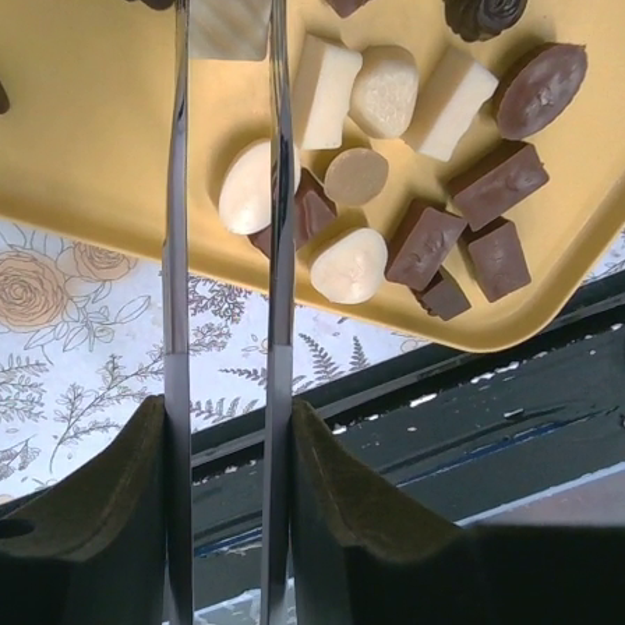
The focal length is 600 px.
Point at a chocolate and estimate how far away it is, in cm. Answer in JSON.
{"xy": [504, 177], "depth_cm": 23.8}
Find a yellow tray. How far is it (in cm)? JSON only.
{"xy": [56, 166], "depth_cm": 22.7}
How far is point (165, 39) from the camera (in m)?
0.207
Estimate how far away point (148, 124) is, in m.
0.223
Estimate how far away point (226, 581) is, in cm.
40.0
